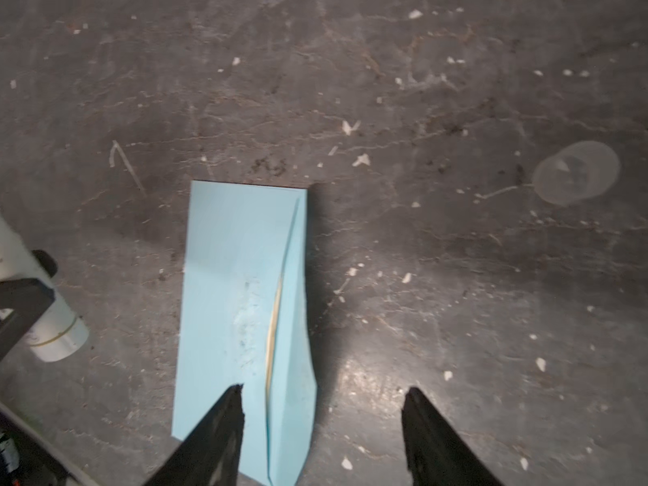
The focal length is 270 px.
Prompt: is the camera less than 30 cm away from the envelope near (229, 273)
Response: Yes.

Prompt: is the camera less than 34 cm away from point (354, 57)
Response: Yes.

Prompt: is the camera less than 9 cm away from the letter near (273, 319)
Response: No.

